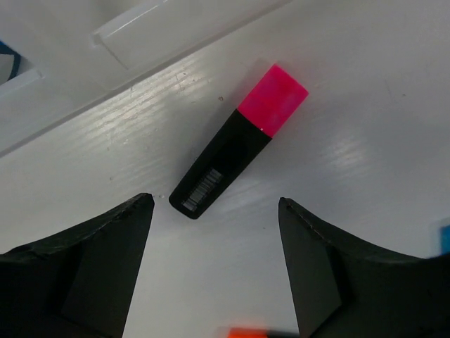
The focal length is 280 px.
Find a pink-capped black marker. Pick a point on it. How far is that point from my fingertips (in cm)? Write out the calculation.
Where the fingertips would meet: at (213, 202), depth ≈ 14.9 cm
Pink-capped black marker: at (252, 126), depth ≈ 15.4 cm
Ahead = object depth - fingertip depth = 15.4 - 14.9 = 0.5 cm
Right of the fingertips ≈ 2.1 cm
Down from the fingertips ≈ -4.2 cm
Straight-line distance = √(ahead² + right² + down²) = √(0.5² + 2.1² + (-4.2)²) = 4.7 cm
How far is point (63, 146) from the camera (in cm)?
17.1
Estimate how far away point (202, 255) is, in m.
0.20
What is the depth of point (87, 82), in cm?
12.5
